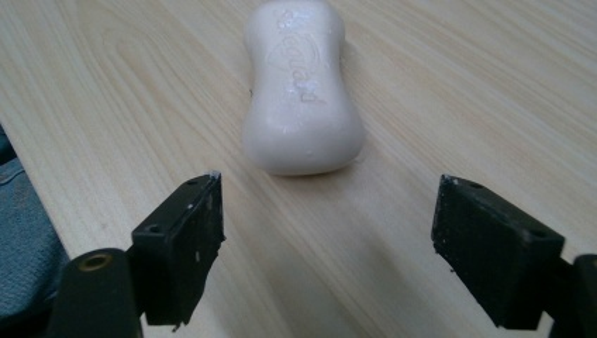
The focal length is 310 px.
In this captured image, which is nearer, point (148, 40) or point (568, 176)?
point (568, 176)

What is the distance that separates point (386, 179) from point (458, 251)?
59mm

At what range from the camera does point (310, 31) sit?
0.451ft

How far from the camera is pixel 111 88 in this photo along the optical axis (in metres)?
0.161

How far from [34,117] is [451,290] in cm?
20.9

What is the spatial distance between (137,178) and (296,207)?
7.4cm

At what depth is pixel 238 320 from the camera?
0.116 m

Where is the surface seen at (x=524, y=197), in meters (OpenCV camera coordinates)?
(0.101, 0.013, 0.136)

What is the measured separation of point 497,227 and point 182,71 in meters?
0.160

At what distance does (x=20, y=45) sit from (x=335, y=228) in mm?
203

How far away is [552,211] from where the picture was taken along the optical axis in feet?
0.436

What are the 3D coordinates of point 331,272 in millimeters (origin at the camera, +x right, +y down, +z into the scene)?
(13, 42, 123)

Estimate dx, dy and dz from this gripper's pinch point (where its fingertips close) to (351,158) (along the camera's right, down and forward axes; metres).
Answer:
(0.013, -0.011, 0.013)

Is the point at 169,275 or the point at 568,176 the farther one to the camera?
the point at 568,176

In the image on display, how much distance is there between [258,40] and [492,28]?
0.141m

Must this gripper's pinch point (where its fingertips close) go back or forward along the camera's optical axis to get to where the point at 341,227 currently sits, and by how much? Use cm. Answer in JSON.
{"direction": "forward", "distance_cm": 1.8}

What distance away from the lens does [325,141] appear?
119 mm

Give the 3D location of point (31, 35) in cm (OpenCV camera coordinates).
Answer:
(-15.4, -7.7, 17.6)

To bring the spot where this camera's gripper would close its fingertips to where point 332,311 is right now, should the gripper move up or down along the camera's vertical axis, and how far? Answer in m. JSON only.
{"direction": "down", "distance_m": 0.048}

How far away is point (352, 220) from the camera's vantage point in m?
0.132

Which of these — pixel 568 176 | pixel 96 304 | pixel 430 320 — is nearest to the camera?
pixel 96 304

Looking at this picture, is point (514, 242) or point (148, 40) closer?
point (514, 242)

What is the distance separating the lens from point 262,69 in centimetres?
13.3

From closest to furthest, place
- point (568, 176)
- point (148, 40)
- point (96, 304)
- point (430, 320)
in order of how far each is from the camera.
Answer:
point (96, 304), point (430, 320), point (568, 176), point (148, 40)

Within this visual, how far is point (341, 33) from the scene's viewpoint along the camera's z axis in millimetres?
148

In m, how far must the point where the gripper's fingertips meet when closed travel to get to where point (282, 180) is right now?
0.031

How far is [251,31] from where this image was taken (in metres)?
0.145
